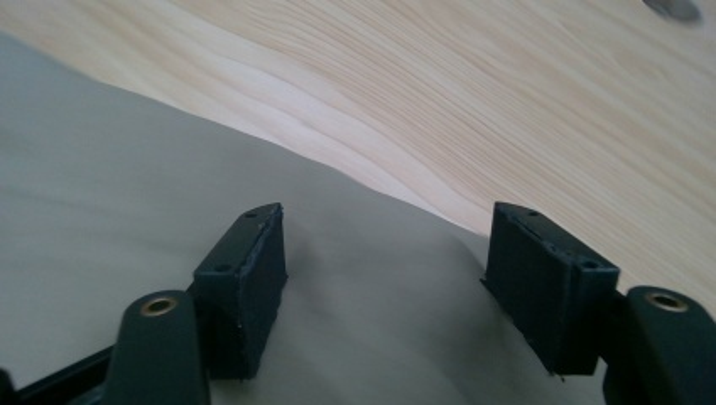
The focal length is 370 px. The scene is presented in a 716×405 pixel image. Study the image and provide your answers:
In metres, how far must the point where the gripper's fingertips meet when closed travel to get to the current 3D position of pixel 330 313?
0.03

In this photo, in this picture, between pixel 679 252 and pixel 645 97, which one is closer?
pixel 679 252

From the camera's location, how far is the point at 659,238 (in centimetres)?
16.5

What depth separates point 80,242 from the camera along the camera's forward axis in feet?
0.31

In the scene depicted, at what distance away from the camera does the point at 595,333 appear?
71 mm

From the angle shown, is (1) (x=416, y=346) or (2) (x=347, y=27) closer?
(1) (x=416, y=346)

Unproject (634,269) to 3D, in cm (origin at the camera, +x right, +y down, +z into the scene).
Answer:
(11.7, 2.8, 15.5)

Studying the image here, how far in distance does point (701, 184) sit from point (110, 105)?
0.28m

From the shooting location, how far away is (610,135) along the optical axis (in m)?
0.19

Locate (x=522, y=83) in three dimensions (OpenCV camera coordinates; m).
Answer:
(0.090, -0.065, 0.199)

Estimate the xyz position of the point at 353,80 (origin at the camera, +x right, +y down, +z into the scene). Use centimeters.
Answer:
(-0.2, -6.0, 17.9)

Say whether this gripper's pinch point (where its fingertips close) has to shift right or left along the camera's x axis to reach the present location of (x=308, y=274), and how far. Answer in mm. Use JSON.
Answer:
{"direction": "left", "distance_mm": 22}

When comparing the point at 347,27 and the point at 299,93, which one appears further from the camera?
the point at 347,27

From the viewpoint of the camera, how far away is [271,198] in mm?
121

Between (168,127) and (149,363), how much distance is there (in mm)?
107

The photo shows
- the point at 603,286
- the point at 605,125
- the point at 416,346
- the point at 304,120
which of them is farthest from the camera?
the point at 605,125

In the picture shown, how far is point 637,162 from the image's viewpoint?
185mm

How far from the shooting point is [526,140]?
0.18 m

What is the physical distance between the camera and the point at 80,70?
15.5 centimetres

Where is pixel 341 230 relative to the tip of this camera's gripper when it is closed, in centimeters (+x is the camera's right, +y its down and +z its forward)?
(-1.4, 0.2, 0.3)

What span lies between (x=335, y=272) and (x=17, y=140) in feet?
0.37

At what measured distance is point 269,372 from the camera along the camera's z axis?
84 mm

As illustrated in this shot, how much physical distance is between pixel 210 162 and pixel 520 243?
101 millimetres

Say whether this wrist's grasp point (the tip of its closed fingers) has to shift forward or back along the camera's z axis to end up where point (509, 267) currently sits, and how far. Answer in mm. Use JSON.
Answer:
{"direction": "back", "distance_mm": 20}

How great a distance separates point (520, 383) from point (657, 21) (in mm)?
291

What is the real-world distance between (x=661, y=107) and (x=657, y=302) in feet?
0.67

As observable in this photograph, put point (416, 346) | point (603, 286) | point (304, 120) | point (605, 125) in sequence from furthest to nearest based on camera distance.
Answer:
point (605, 125) > point (304, 120) > point (416, 346) > point (603, 286)
